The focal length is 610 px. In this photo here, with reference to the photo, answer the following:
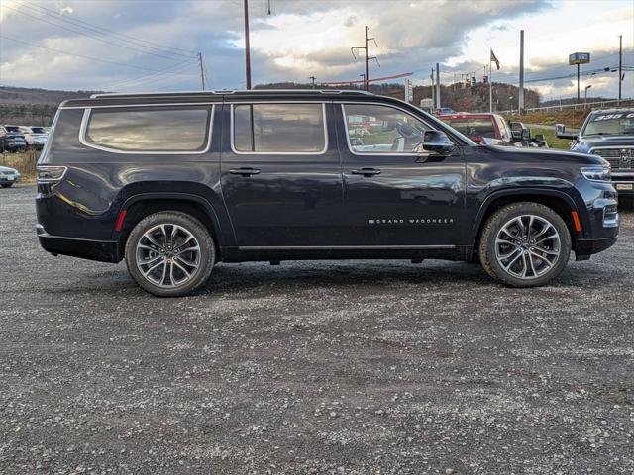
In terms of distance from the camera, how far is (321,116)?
235 inches

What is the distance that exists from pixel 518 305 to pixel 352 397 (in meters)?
2.49

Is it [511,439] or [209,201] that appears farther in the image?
[209,201]

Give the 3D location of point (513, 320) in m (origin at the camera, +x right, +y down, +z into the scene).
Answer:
(1.60, 0.67, 4.96)

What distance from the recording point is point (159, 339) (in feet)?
15.2

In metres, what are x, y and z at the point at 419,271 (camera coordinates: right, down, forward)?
(1.17, 0.39, 6.95)

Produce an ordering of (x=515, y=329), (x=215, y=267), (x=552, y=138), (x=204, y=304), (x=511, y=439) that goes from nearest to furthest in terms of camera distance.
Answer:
(x=511, y=439) < (x=515, y=329) < (x=204, y=304) < (x=215, y=267) < (x=552, y=138)

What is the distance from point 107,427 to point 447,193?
3.82 metres

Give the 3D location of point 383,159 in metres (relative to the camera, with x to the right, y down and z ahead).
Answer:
(0.64, -0.75, 5.88)

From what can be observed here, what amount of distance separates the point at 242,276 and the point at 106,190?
6.08ft

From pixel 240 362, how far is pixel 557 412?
198 centimetres

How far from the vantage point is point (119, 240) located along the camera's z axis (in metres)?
5.86

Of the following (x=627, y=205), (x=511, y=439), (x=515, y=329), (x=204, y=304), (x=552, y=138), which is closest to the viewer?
(x=511, y=439)

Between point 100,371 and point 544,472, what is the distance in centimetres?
274

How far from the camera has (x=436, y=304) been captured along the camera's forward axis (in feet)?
18.0

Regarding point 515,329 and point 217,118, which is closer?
point 515,329

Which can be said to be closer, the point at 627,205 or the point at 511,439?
the point at 511,439

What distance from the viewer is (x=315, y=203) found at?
5.82m

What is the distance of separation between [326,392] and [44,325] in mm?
2722

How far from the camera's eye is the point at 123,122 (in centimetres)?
590

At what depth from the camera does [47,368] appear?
4051 millimetres

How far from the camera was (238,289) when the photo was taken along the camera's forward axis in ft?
20.5

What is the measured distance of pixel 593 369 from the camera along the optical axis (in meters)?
3.88
